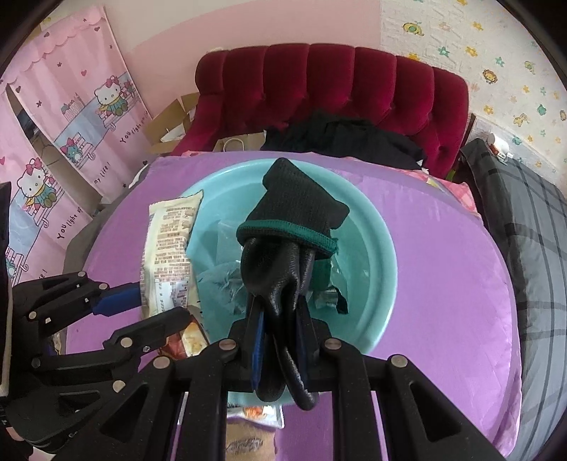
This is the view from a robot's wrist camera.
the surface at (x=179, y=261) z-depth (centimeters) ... 13.7
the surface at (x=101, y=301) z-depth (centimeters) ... 10.4
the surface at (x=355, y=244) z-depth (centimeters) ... 23.4
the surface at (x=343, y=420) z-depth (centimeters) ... 4.3
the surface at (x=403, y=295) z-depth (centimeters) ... 25.1
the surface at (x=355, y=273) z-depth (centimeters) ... 23.4
